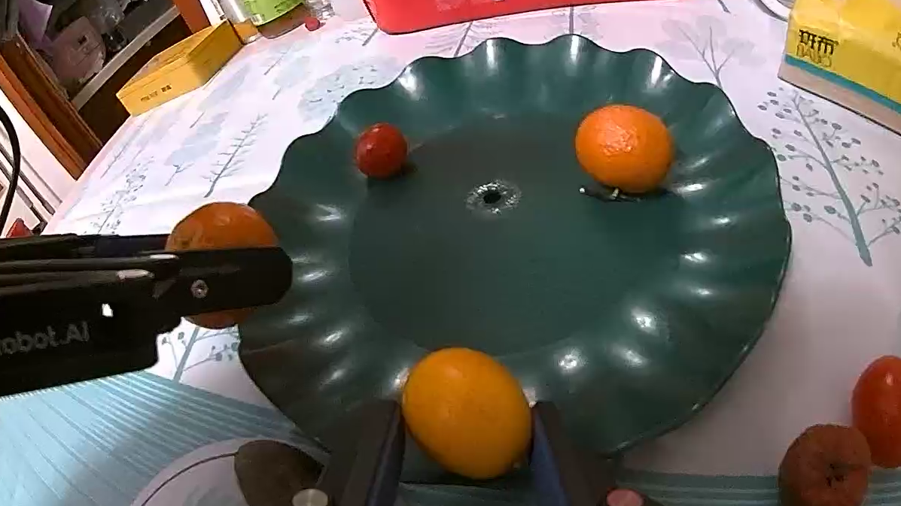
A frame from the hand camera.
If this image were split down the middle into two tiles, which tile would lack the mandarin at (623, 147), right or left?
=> left
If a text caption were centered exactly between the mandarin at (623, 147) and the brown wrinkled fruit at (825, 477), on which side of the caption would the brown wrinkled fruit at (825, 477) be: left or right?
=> right
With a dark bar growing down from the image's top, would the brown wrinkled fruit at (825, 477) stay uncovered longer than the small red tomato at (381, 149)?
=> yes
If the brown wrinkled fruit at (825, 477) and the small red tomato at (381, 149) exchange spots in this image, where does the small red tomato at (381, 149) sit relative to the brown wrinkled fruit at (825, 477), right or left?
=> right
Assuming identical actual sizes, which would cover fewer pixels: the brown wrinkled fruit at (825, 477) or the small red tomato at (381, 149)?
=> the small red tomato
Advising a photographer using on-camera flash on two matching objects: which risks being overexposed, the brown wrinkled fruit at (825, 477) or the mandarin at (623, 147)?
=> the brown wrinkled fruit
